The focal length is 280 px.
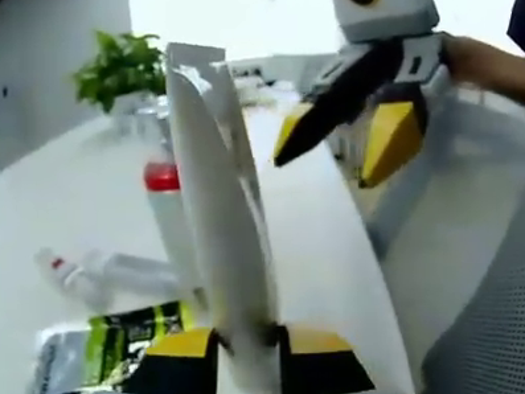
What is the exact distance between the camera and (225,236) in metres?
0.084

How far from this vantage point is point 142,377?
0.214 ft

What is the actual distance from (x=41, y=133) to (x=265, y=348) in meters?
3.032

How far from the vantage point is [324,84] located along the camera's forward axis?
18.8 centimetres

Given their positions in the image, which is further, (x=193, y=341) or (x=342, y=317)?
(x=342, y=317)

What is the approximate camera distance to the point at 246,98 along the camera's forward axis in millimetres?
984

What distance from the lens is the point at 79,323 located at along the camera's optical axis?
19.4 centimetres

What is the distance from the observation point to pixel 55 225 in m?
0.350

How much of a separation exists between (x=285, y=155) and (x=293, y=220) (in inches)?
6.21

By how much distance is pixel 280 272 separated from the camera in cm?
25.0

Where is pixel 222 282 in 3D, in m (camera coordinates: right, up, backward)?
(-0.013, -0.028, -0.089)

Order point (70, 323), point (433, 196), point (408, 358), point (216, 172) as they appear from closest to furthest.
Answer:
point (216, 172) < point (408, 358) < point (70, 323) < point (433, 196)

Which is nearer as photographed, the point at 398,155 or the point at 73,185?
the point at 398,155

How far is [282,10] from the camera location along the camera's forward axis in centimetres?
185.4

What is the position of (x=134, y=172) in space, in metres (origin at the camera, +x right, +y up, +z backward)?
(-0.248, 0.049, -0.504)

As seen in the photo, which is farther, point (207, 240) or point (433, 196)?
point (433, 196)

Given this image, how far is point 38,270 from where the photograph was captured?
258mm

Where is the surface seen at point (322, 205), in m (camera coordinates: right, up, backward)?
(0.075, -0.010, -0.347)

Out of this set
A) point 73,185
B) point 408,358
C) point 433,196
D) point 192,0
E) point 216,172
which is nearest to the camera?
point 216,172

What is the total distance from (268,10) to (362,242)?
2183mm

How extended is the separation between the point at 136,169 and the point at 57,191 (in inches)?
7.33

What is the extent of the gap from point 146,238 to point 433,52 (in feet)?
1.094

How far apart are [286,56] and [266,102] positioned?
1.304 metres
